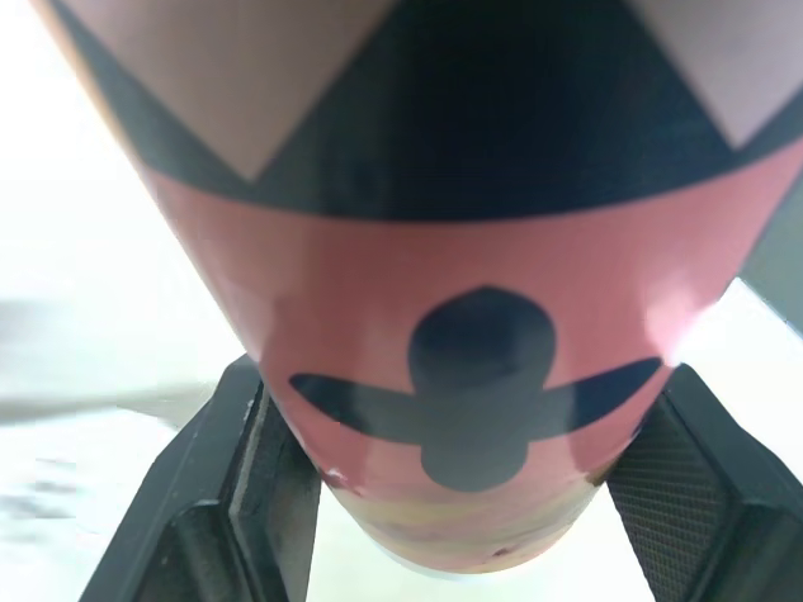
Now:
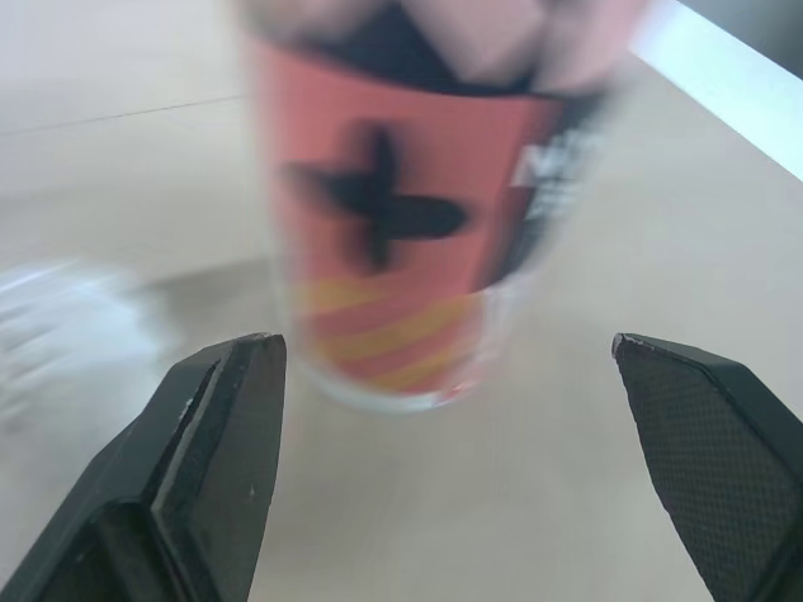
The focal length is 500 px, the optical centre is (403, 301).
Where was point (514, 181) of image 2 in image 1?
moved
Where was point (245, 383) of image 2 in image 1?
on the gripper
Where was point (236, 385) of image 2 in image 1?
on the gripper
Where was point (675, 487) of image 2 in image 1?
on the gripper
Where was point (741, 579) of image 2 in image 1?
on the gripper
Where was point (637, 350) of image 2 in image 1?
on the gripper
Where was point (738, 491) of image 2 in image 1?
on the gripper
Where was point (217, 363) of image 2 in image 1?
on the gripper
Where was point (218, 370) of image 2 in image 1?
on the gripper
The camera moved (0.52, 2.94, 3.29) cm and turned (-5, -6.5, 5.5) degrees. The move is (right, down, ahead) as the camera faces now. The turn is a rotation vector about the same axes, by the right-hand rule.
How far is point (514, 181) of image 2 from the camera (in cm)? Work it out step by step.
In image 1: it moved, so can't triangulate
Depth by eye ≈ 8.0 cm
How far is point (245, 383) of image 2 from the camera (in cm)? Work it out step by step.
In image 1: it moves with the camera, so can't triangulate
Depth by eye ≈ 7.5 cm
